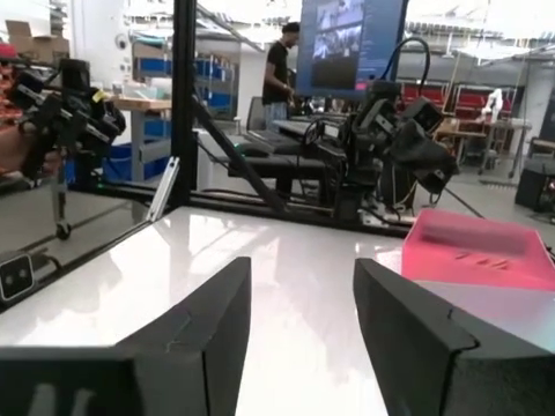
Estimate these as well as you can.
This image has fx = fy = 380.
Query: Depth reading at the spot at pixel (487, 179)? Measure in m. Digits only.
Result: 4.92
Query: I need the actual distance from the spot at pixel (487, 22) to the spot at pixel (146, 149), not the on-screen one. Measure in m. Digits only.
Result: 4.50
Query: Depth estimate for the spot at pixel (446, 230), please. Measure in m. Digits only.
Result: 0.72
